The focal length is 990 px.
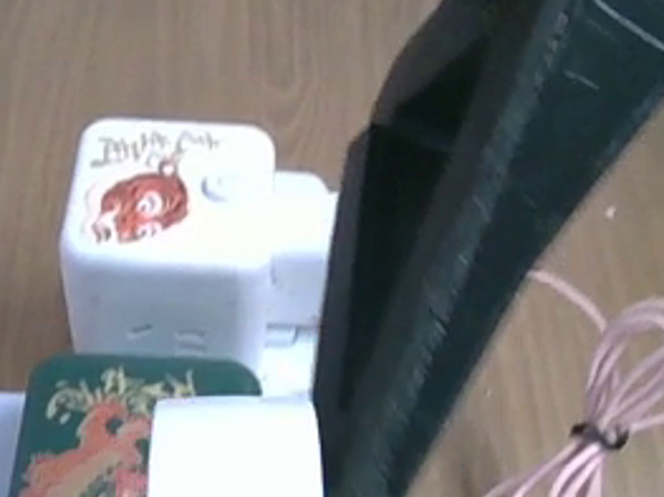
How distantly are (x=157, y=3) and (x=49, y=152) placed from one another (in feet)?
0.359

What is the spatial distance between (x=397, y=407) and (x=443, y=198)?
0.075 feet

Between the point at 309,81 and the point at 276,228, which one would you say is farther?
the point at 309,81

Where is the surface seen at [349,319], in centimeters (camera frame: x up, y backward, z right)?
(-0.9, -12.4, 0.2)

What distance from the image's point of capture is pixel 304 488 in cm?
9.4

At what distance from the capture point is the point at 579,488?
30.4cm

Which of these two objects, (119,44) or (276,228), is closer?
(276,228)

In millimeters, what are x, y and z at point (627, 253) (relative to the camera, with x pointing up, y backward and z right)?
(-3, -410, 116)

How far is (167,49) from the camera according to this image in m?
0.456

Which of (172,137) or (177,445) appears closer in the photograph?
(177,445)

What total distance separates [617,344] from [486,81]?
197 millimetres

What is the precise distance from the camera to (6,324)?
1.124 feet

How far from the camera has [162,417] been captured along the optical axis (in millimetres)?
101

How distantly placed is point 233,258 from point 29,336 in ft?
0.386

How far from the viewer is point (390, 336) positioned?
0.353ft

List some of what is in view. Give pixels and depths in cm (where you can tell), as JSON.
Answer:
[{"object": "coiled pink cable", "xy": [604, 447]}, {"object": "red drawing", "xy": [147, 200], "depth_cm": 26.9}, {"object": "dark green plug", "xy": [92, 470], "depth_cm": 21.3}]

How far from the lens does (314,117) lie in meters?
0.438

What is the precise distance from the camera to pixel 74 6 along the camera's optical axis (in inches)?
18.41
